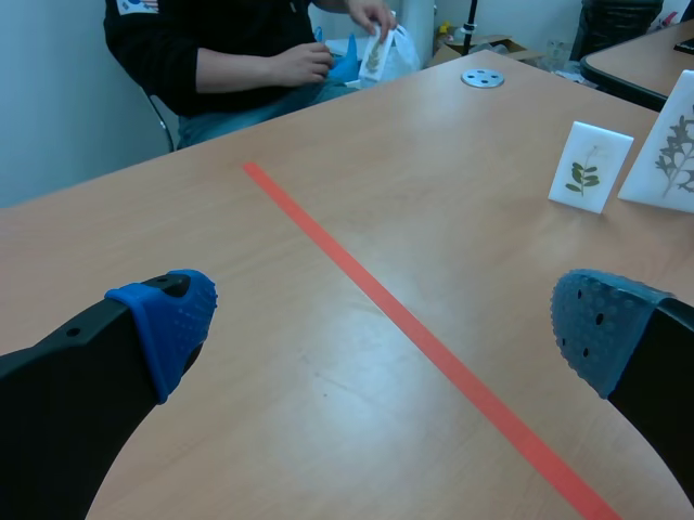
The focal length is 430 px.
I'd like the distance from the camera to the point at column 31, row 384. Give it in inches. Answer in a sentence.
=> The depth of the point at column 31, row 384 is 2.4in.
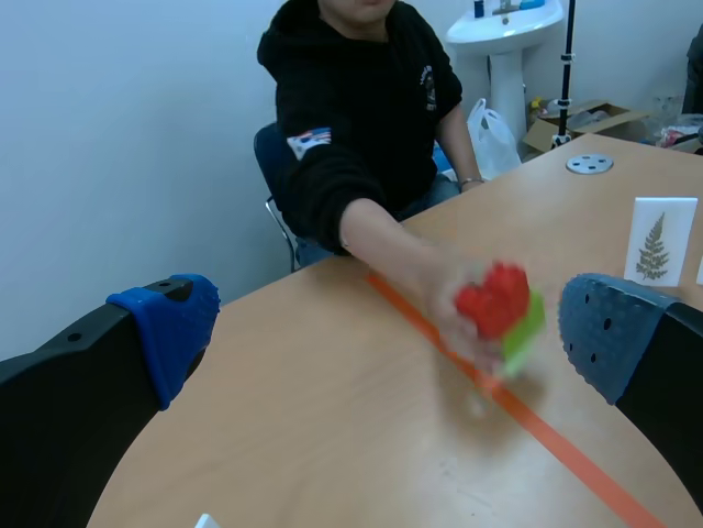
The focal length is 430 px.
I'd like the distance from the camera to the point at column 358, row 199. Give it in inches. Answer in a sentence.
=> The depth of the point at column 358, row 199 is 24.4in.
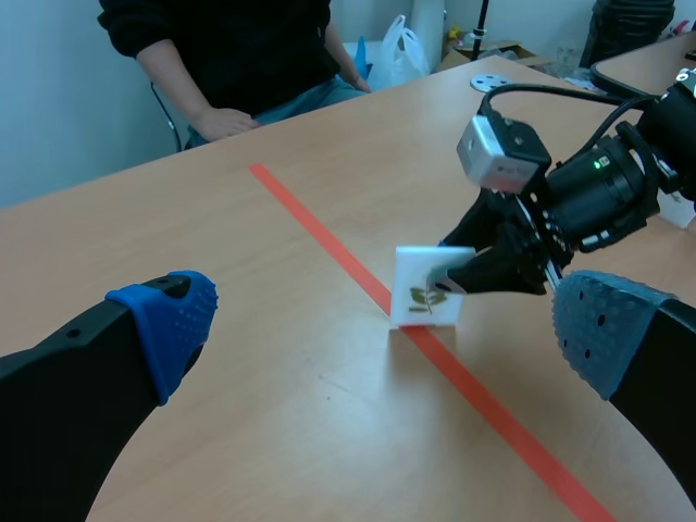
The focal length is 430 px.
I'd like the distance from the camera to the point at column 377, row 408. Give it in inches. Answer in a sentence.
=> The depth of the point at column 377, row 408 is 13.6in.
